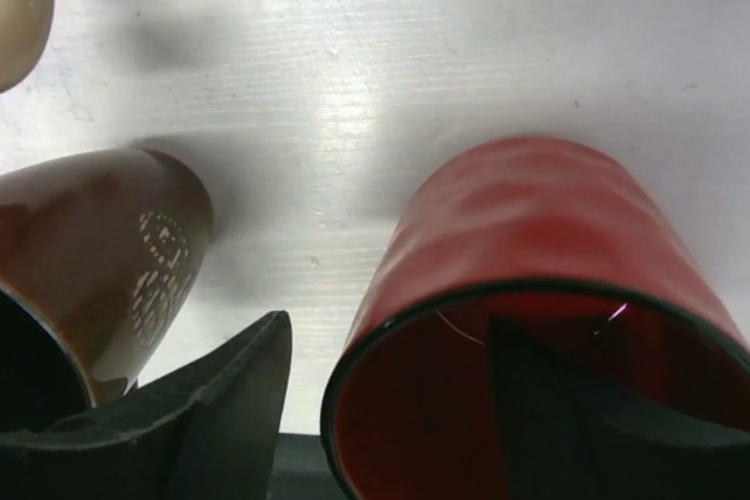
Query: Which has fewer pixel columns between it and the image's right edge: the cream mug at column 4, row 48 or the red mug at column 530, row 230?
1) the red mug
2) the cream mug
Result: 1)
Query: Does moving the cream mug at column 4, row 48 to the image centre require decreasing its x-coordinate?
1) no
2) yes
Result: 1)
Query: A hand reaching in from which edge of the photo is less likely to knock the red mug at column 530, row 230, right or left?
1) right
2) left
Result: 2)
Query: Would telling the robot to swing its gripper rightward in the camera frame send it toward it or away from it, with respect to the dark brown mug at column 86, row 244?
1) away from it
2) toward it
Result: 1)
